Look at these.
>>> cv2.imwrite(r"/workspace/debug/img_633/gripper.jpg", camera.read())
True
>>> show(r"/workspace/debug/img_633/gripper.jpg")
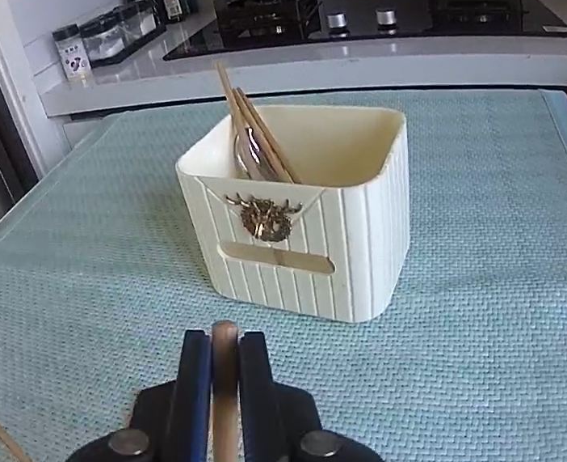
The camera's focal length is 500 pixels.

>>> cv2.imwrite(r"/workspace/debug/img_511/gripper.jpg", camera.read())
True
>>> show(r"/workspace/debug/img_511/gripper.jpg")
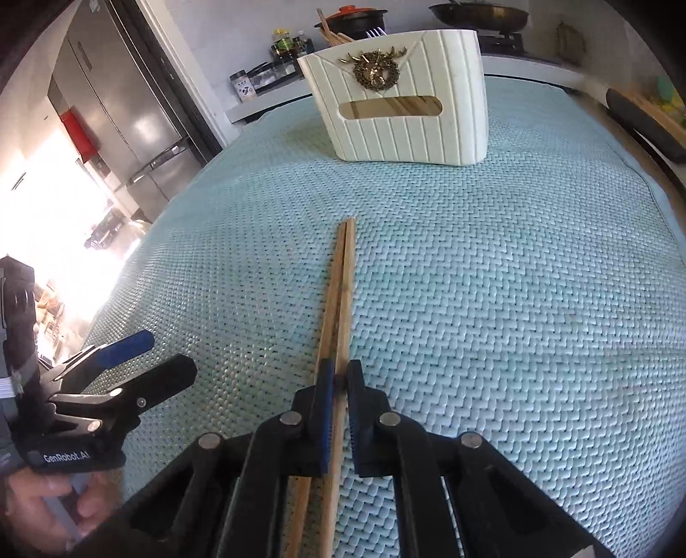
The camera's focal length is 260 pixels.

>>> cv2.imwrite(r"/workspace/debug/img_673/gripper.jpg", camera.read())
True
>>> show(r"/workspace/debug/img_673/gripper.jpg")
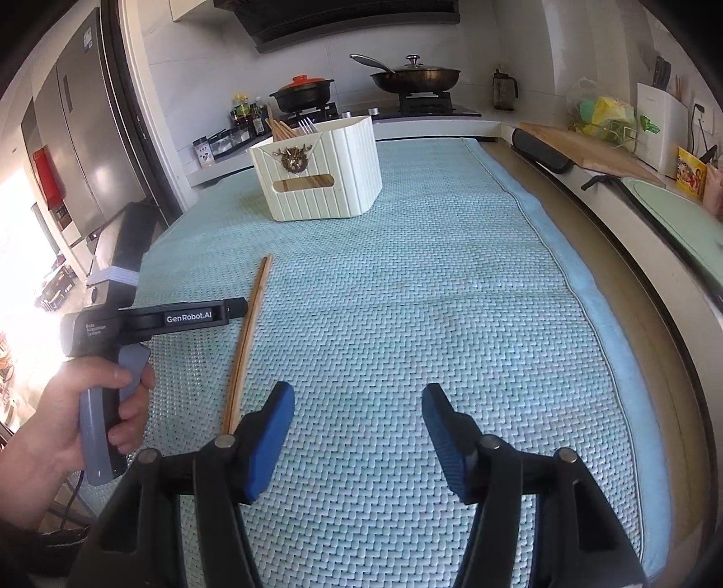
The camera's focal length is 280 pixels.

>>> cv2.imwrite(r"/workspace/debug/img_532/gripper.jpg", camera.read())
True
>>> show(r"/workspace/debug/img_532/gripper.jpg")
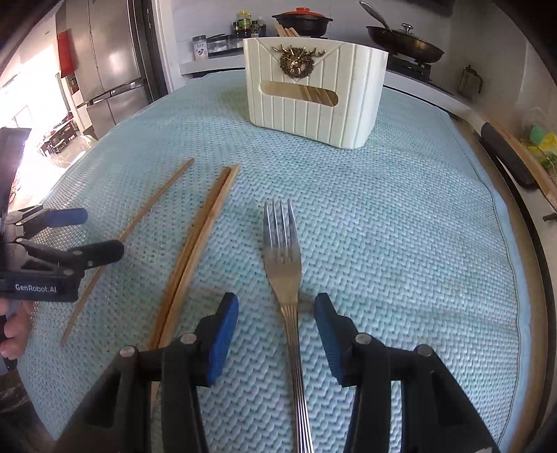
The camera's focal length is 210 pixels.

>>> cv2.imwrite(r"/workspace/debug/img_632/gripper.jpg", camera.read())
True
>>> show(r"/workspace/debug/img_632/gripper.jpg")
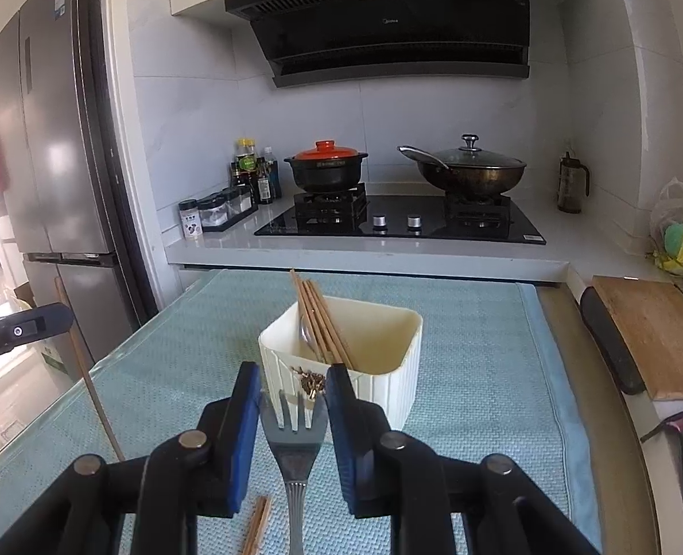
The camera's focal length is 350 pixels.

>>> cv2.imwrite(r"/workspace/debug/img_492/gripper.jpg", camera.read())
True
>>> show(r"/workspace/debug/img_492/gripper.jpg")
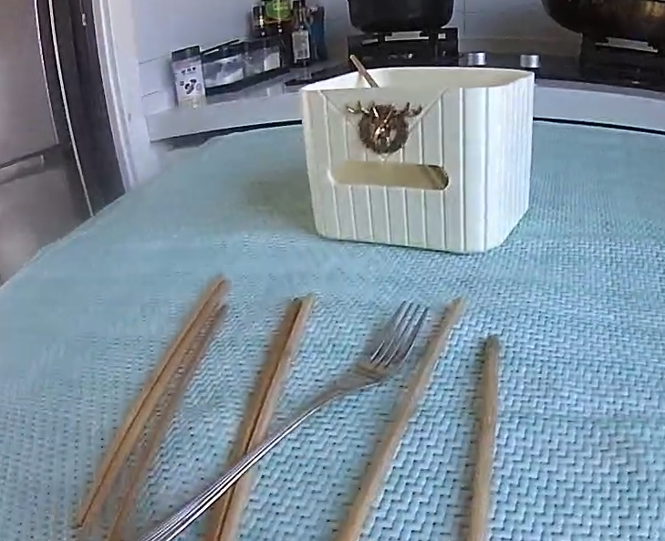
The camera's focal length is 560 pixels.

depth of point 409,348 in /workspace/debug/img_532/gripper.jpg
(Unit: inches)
4.0 in
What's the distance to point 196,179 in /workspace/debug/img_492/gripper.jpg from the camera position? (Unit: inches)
28.4 in
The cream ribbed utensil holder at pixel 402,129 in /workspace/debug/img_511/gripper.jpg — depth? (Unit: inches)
7.4 in
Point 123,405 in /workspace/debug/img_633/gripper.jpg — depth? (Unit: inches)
13.6 in
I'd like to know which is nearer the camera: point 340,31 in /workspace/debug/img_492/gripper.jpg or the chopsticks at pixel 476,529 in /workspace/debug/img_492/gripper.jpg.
the chopsticks at pixel 476,529 in /workspace/debug/img_492/gripper.jpg
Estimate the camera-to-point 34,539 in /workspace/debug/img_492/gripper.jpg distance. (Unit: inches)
8.9 in
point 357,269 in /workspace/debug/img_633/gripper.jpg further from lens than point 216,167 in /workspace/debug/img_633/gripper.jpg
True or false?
false
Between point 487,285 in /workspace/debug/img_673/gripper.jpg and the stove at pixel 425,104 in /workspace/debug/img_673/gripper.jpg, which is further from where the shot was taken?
the stove at pixel 425,104 in /workspace/debug/img_673/gripper.jpg
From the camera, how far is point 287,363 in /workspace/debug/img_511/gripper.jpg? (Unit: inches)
5.5 in
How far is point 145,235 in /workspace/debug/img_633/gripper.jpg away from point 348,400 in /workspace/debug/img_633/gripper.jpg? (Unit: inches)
11.8 in
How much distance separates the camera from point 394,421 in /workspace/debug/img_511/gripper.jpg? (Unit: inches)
2.9 in
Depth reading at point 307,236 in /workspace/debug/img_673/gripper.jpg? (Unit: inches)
13.7 in
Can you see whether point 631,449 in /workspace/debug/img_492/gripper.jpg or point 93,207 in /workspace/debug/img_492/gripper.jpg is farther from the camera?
point 93,207 in /workspace/debug/img_492/gripper.jpg
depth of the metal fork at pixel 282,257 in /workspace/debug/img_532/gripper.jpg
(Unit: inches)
5.5 in
